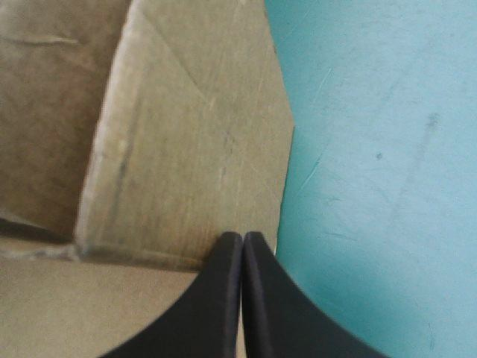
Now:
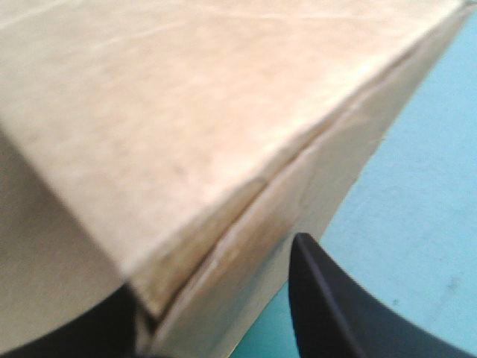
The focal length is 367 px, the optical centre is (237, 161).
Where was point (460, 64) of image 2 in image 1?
out of view
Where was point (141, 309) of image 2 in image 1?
on the gripper
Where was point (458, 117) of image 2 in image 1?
out of view
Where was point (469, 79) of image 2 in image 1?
out of view
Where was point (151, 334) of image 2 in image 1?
on the gripper
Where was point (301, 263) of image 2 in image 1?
on the gripper
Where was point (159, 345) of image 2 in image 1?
on the gripper
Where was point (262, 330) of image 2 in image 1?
hidden
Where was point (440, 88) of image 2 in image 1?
out of view
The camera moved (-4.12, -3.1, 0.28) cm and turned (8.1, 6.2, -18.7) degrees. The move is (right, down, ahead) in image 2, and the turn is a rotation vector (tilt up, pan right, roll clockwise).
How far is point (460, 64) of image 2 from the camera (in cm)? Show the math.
Same point in image 1: out of view, so can't triangulate
Depth ≈ 30.6 cm
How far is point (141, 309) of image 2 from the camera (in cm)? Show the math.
Same point in image 1: it moves with the camera, so can't triangulate
Depth ≈ 7.5 cm
